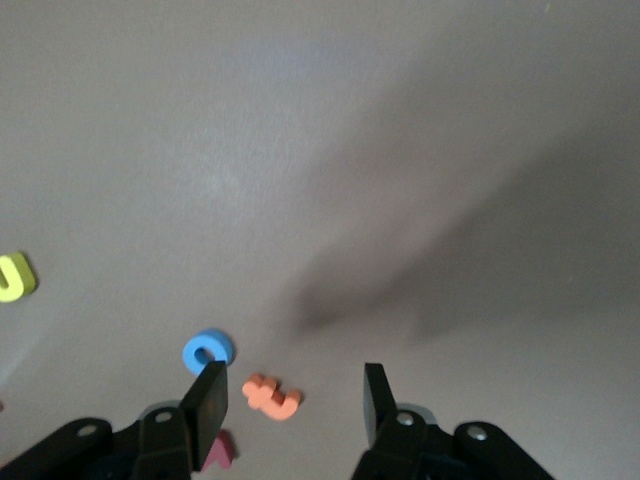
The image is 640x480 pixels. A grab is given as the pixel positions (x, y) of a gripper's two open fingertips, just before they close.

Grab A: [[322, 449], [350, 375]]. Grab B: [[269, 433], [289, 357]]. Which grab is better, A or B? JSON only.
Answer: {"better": "B", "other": "misses"}

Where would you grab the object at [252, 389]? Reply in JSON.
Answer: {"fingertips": [[258, 418], [284, 366]]}

